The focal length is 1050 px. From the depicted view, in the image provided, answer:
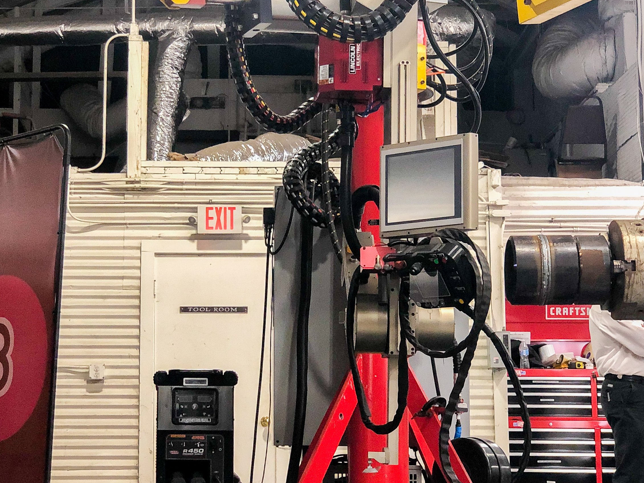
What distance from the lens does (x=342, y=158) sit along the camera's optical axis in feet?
13.4

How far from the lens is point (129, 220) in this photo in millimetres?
7276

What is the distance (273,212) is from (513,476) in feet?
4.80

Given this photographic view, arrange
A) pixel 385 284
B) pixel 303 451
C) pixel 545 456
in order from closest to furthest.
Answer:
pixel 385 284
pixel 303 451
pixel 545 456

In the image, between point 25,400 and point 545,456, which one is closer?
point 25,400

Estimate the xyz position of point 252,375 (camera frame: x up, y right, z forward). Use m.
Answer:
(-0.92, -0.48, 7.22)

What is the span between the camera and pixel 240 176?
23.9 ft

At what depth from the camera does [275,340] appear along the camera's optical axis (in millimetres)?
4430

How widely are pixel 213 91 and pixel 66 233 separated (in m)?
3.26

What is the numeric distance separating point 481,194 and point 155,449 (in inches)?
114

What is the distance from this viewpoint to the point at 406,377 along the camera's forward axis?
378 cm

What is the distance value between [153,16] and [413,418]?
16.4 ft

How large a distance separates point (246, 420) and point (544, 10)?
363 centimetres

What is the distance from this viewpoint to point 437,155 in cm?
367

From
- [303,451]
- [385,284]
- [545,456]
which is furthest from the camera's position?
[545,456]

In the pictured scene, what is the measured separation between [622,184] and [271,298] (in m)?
2.87

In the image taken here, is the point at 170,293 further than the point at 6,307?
Yes

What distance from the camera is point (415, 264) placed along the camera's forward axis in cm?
370

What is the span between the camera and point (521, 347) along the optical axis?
7.51 metres

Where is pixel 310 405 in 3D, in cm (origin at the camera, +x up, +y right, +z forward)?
(-68, -5, 439)

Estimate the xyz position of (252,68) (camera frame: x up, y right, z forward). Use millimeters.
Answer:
(1918, -773, 11588)

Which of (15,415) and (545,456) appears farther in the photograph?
(545,456)

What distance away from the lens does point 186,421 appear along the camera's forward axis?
455 cm
